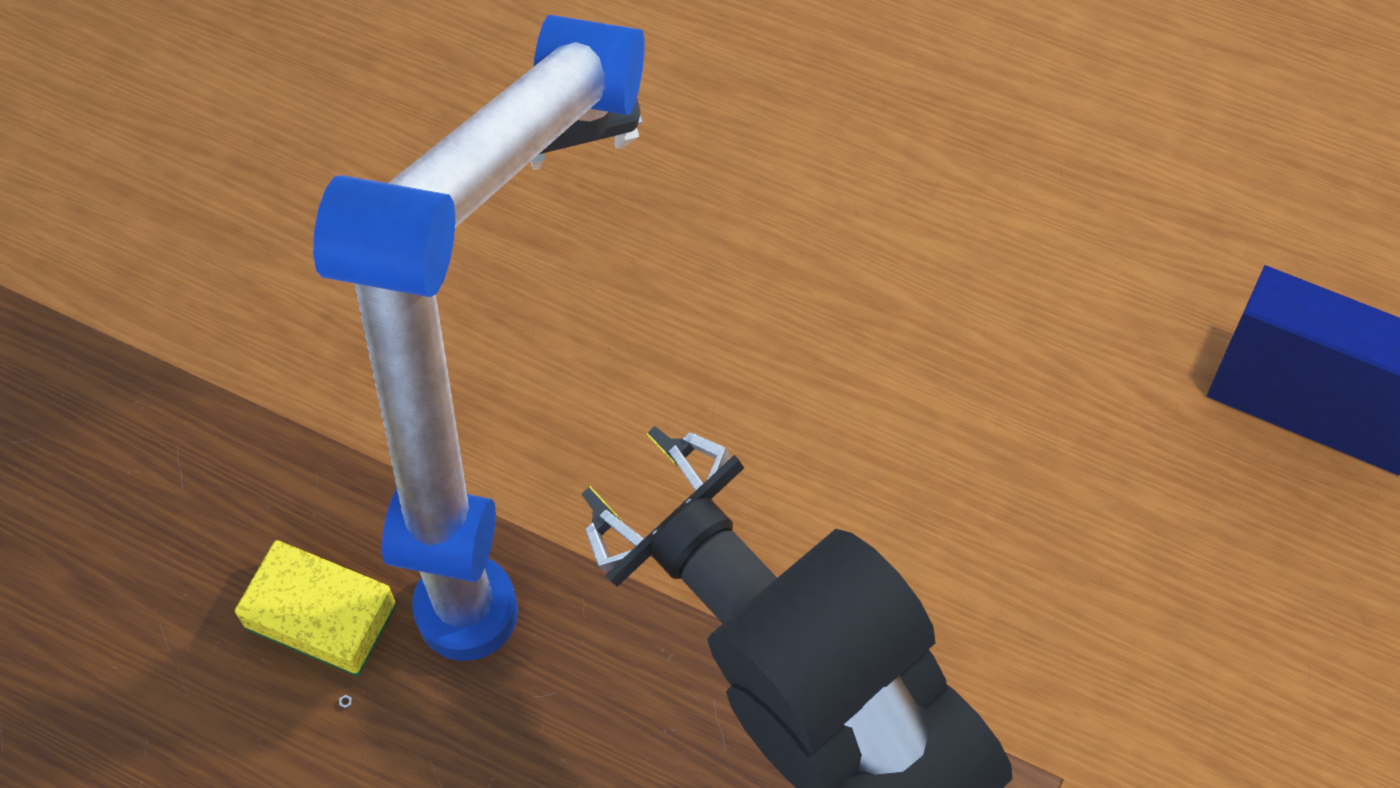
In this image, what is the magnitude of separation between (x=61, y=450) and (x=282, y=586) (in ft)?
0.880

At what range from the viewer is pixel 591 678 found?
1.632 metres

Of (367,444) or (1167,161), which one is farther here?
(1167,161)

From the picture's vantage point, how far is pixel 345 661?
5.277 feet

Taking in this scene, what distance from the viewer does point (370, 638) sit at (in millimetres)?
1630

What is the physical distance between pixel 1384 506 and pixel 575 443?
1039 millimetres

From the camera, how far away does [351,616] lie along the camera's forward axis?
161.9 cm

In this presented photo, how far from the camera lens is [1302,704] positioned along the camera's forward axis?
7.802 feet

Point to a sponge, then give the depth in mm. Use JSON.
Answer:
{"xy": [316, 607], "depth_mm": 1623}

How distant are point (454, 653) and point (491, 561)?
8.3 centimetres

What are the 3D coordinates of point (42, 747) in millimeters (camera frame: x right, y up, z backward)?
(-541, -291, -1615)

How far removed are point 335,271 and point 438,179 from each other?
9.2 centimetres

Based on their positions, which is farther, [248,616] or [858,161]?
[858,161]

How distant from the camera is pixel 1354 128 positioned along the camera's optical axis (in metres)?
2.765

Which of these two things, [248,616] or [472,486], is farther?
[472,486]

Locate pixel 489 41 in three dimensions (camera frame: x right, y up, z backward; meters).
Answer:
(-0.308, 0.515, -2.868)

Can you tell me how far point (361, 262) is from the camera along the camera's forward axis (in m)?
1.199

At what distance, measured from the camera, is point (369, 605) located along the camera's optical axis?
162.3 centimetres
